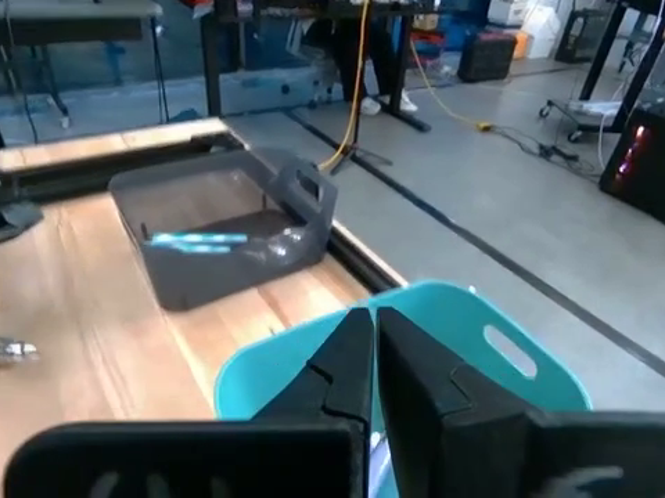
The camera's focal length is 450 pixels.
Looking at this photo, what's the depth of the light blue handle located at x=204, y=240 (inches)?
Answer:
19.1in.
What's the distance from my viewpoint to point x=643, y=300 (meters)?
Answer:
1.806m.
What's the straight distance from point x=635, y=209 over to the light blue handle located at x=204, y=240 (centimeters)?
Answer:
264.4cm.
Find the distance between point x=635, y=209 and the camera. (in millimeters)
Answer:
2425mm.
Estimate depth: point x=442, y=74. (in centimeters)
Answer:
415.5cm.
